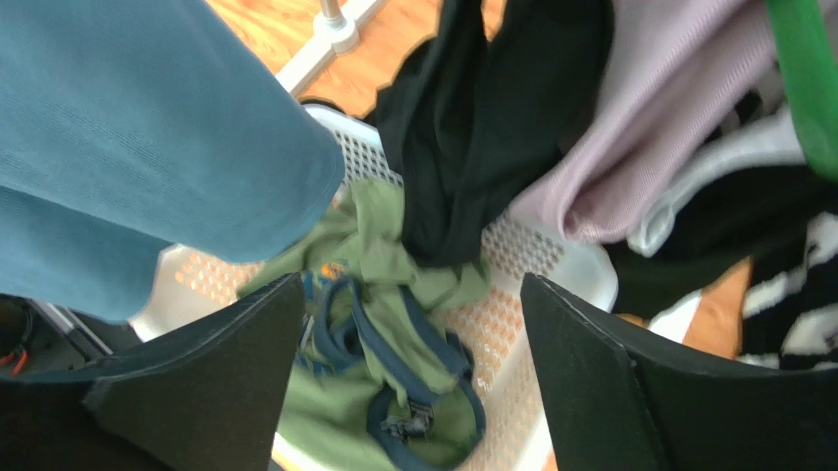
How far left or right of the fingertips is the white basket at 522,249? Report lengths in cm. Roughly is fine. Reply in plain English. Taken left-right from the claw, the white basket at 522,249 is located 10 centimeters to the right.
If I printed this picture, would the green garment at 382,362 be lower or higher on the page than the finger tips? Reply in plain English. In the picture, the green garment at 382,362 appears lower than the finger tips.
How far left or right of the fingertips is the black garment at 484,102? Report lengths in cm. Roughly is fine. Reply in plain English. Taken left-right from the claw, the black garment at 484,102 is located 5 centimeters to the right.
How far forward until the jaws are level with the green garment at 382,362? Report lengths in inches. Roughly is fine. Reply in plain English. Along the gripper's pointing direction, the green garment at 382,362 lies ahead of the fingertips by 2 inches.
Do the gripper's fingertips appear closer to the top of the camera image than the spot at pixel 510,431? Yes.
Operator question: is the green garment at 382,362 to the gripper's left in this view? Yes.
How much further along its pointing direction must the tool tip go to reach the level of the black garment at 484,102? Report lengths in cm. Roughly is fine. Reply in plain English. In the gripper's forward direction, the gap from the tips to the black garment at 484,102 measures 17 centimeters.
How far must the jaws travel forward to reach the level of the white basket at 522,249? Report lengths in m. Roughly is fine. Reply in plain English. In the gripper's forward direction, the gap from the tips to the white basket at 522,249 measures 0.16 meters.
